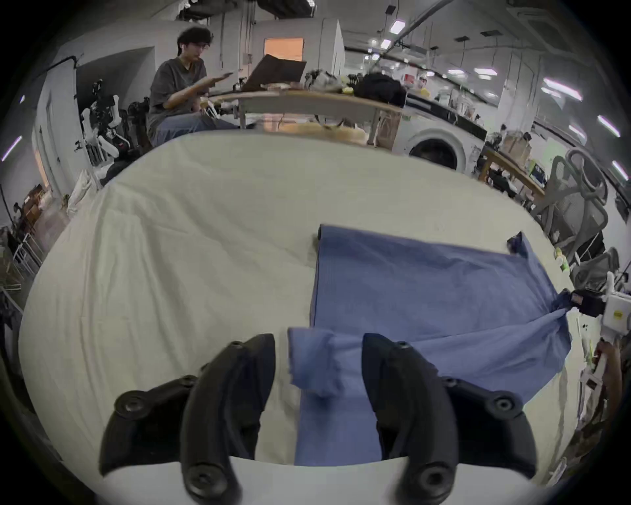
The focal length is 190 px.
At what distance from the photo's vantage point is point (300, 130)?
3.843ft

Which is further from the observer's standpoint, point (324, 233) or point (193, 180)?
point (193, 180)

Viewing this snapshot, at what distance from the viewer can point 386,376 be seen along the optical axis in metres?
0.073

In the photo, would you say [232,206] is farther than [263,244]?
Yes

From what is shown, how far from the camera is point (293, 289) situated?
19.8 centimetres

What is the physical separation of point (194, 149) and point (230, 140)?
13.0 cm

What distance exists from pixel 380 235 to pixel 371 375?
0.637ft

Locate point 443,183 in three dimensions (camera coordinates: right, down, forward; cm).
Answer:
(40.7, -22.3, 48.4)

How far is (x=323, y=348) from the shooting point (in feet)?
0.501

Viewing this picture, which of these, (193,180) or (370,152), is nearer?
(193,180)

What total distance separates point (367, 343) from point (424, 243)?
220 millimetres

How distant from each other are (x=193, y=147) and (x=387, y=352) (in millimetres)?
737

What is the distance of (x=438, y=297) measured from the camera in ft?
0.678

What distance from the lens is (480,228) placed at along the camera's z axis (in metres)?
0.340

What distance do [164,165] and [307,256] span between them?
523 mm

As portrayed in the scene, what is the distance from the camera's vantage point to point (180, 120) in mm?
663

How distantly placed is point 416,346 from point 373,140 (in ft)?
3.635

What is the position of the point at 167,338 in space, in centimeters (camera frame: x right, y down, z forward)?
(-15.3, 8.8, 14.0)

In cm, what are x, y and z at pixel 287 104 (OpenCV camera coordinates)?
(-13.4, -70.0, 69.4)

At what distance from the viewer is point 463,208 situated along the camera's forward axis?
1.275ft

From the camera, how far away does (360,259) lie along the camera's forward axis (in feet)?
0.760

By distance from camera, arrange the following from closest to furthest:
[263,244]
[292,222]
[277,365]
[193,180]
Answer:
[277,365] < [263,244] < [292,222] < [193,180]

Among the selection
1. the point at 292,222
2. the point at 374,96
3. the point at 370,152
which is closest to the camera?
the point at 292,222
